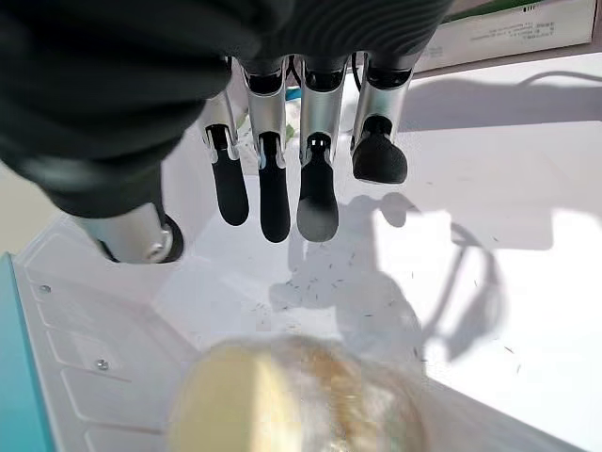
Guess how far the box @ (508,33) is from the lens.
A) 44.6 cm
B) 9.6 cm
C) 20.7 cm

C)

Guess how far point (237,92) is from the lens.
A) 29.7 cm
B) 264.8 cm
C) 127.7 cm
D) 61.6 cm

A)

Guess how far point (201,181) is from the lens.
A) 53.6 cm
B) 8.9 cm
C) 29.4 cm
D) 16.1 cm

C)

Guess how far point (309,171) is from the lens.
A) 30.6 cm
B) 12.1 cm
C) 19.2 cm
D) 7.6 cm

B)

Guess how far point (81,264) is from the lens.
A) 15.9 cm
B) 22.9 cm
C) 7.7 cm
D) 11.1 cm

B)

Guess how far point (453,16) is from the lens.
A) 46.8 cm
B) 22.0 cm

B)

